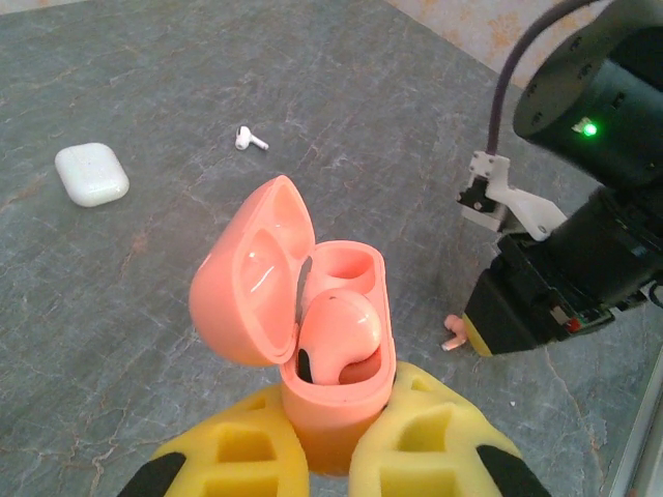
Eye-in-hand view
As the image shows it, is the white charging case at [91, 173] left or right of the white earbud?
Left
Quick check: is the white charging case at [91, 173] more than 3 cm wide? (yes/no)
Yes
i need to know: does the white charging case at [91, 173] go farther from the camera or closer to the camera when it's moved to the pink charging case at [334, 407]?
Closer
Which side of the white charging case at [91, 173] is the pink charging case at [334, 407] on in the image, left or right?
Right
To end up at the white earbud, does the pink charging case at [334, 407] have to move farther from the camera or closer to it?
Farther
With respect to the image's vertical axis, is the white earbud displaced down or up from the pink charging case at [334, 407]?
Up
